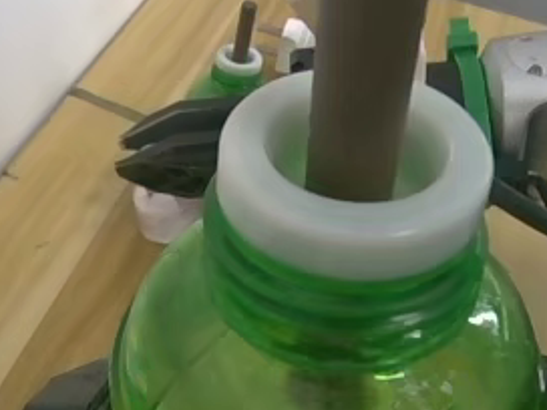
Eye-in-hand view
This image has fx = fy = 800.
Q1. Guess how far the spot at pixel (226, 296) is from the lens. (Unit: centimeters)
A1. Approx. 6.4cm.

Q2. Hey, which is nearer the camera, the spot at pixel (451, 364) or the spot at pixel (521, 75)?
A2. The spot at pixel (451, 364).

Q3. I want to know how far the spot at pixel (435, 314) is from the camera. (Unit: centimeters)
A3. Approx. 6.3cm.

Q4. What's the camera's distance to the spot at pixel (375, 328) in centimeters?
A4. Approx. 6.1cm.

Q5. In this photo, does the spot at pixel (437, 286) lie less than 12cm from the point the shot was taken from? Yes or no?
A5. Yes.

